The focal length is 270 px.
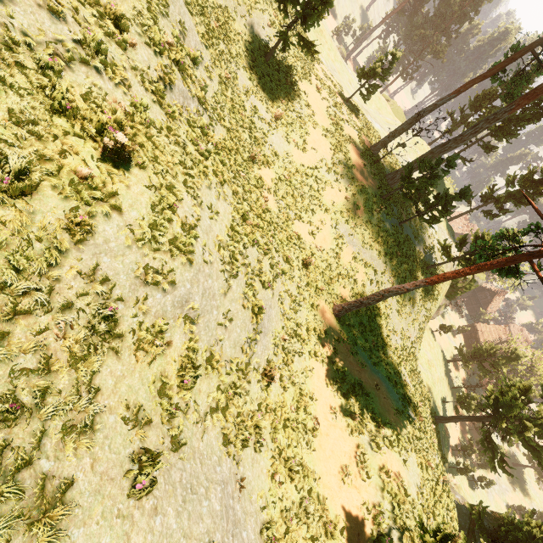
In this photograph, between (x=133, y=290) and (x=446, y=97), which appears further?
(x=446, y=97)

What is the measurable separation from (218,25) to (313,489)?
79.7 ft

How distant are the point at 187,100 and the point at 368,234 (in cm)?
1685

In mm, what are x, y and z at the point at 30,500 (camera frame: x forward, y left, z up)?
(3145, 2796, -2648)

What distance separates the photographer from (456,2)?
53844mm

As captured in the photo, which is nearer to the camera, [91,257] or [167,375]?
[91,257]

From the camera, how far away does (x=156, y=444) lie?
530 centimetres

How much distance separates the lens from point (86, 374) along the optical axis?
4.53m

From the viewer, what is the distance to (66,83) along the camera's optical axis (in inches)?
209

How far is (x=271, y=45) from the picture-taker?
72.9 ft

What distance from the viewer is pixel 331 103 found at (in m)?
25.6

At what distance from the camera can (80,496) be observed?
3.64m

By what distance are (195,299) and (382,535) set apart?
1172 centimetres

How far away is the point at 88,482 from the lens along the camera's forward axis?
12.5ft

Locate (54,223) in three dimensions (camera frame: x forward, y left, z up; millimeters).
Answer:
(4613, 3683, 815)

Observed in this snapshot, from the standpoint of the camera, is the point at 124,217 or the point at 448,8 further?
the point at 448,8

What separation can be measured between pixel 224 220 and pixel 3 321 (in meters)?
7.05

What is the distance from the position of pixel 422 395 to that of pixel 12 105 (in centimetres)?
3348

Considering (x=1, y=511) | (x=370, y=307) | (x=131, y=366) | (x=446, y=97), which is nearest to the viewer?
(x=1, y=511)

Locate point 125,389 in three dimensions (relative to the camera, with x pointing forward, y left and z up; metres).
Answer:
(5.15, 2.78, -2.23)

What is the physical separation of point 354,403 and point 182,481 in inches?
443

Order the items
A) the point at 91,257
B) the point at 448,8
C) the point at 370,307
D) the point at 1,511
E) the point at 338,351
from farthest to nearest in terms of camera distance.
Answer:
the point at 448,8, the point at 370,307, the point at 338,351, the point at 91,257, the point at 1,511

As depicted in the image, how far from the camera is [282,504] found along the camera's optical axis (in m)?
8.95
